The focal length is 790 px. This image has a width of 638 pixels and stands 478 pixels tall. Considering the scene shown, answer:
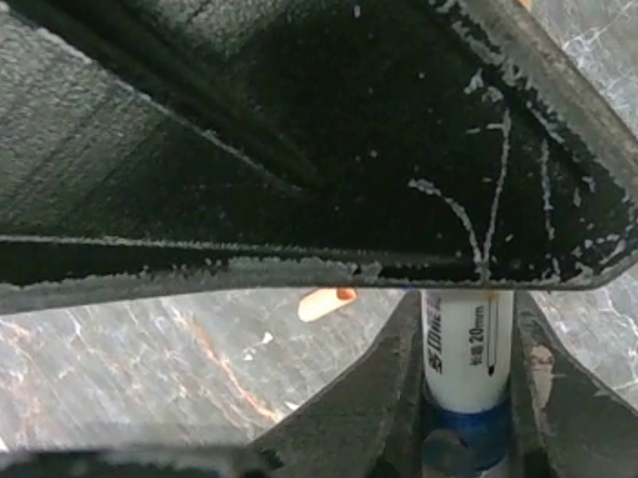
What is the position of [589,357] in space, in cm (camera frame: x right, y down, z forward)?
(11.5, 5.1, 32.2)

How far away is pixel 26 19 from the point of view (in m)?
0.066

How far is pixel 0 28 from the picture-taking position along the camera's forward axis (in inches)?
2.63

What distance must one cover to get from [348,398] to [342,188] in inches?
1.14

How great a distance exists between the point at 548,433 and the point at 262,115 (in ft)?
0.139

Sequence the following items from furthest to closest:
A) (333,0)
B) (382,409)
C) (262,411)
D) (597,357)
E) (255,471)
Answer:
(262,411)
(597,357)
(382,409)
(333,0)
(255,471)

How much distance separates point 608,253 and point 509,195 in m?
0.013

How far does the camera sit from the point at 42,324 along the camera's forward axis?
54.7cm

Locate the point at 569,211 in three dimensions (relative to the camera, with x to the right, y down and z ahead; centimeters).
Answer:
(2.5, -0.3, 7.7)

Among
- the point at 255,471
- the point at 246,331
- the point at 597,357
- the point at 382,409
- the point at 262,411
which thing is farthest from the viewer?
the point at 262,411

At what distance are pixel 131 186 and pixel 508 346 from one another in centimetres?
5.2

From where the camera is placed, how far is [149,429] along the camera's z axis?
543 millimetres

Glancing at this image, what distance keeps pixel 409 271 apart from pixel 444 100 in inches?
0.73

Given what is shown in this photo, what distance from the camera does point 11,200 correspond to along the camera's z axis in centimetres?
7.6

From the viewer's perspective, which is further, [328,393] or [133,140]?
[328,393]

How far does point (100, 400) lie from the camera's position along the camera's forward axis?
0.557 m

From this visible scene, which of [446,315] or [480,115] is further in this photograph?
[446,315]

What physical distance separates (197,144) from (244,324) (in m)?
0.369

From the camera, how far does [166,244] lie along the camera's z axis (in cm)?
7.9

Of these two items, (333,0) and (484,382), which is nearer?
(333,0)

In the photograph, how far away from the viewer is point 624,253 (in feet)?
0.258

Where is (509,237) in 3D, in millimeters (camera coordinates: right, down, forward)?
(20, 0, 78)

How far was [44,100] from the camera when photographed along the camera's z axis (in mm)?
71
